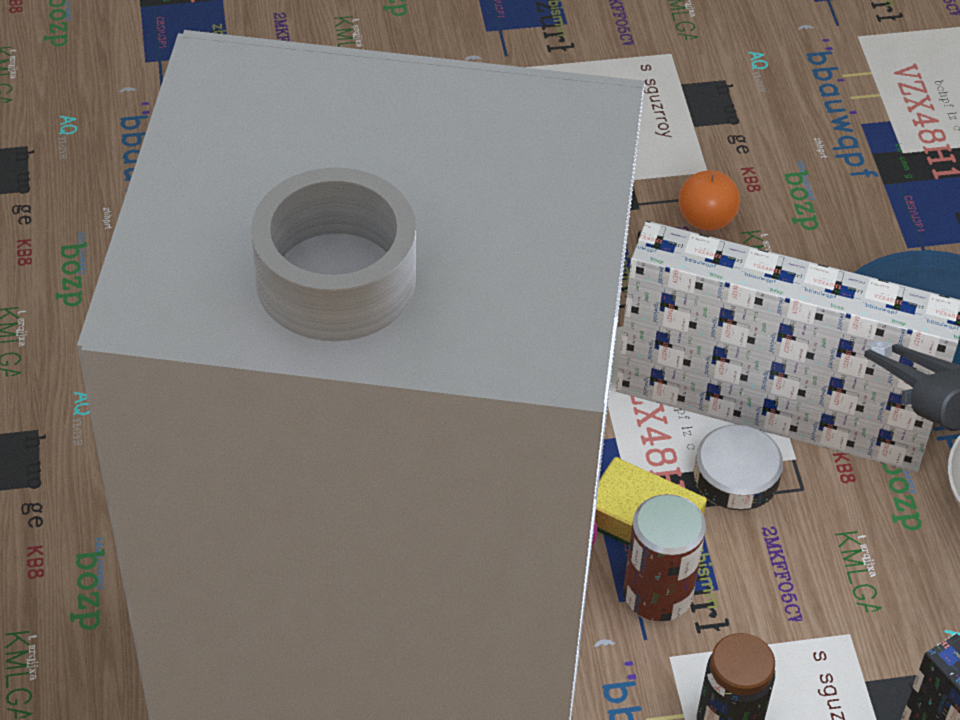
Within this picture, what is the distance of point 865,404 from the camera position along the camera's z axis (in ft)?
6.846

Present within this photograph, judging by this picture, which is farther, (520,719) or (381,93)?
(520,719)

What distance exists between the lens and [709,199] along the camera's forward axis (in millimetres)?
2293

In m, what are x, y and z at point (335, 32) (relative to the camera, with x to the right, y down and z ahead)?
(-0.169, -0.383, 2.520)

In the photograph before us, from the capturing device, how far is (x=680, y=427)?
2169 millimetres

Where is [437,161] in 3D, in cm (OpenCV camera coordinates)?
(-2.7, -12.8, 139.3)

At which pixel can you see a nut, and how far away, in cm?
(881, 347), 191.1 cm

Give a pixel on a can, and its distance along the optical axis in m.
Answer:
(738, 467), 2.096 m

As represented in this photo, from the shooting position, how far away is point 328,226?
4.414ft

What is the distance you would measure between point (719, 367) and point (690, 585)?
0.784 feet

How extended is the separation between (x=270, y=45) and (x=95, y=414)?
290 mm

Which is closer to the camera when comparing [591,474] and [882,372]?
[591,474]

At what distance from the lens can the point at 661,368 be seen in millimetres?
2143

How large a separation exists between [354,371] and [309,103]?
8.99 inches

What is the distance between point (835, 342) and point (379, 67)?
734mm

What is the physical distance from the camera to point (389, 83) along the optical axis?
1.437 metres

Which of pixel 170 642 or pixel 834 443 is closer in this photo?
pixel 170 642

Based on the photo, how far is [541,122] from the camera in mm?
1417

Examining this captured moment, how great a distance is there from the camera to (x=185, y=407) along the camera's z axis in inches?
51.92
